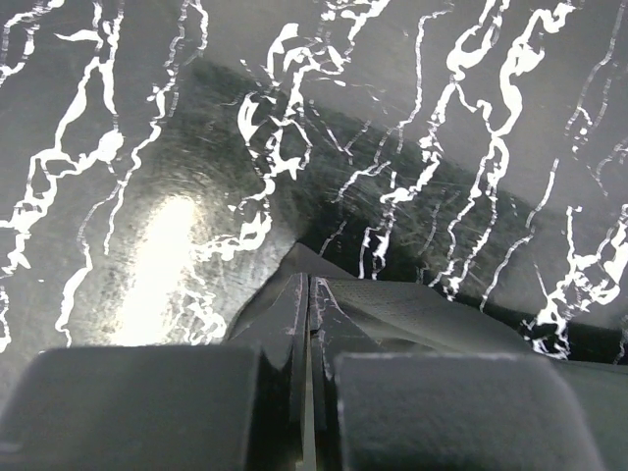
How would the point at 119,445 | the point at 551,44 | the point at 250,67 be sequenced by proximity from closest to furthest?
the point at 119,445, the point at 250,67, the point at 551,44

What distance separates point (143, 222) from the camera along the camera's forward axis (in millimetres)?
253

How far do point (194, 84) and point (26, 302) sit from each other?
0.599 feet

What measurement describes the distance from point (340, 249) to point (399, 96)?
11.3 centimetres

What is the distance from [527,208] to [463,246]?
0.057 meters

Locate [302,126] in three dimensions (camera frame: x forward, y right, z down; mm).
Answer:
(254, -8, -75)

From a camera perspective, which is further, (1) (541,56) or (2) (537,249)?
(2) (537,249)

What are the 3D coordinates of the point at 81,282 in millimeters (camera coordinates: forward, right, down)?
(255, -157, 29)

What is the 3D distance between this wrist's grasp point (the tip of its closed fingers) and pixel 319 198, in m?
0.125

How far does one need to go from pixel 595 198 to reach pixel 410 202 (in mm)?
149

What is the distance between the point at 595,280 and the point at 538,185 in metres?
0.096

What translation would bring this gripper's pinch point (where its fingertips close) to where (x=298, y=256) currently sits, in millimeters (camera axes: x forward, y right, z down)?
(117, -10, -7)

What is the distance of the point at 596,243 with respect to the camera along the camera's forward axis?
0.299m

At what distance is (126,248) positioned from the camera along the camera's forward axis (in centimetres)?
25.4

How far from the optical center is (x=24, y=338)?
25.7 centimetres

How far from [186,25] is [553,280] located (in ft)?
1.056

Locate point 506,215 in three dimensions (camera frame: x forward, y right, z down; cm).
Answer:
(28.5, 14.3, -1.8)

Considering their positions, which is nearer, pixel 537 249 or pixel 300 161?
pixel 300 161

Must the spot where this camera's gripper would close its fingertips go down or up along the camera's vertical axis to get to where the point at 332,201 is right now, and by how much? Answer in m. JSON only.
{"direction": "up", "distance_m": 0.045}

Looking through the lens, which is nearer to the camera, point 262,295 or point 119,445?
point 119,445

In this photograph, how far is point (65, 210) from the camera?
245mm

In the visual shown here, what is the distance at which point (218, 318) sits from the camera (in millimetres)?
271

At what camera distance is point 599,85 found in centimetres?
27.5

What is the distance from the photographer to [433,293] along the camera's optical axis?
286mm

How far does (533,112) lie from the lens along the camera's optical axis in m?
0.273

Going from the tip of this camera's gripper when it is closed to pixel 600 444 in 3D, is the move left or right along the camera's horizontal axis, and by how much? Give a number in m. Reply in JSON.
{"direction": "right", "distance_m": 0.024}

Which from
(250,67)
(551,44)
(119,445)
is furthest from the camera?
(551,44)
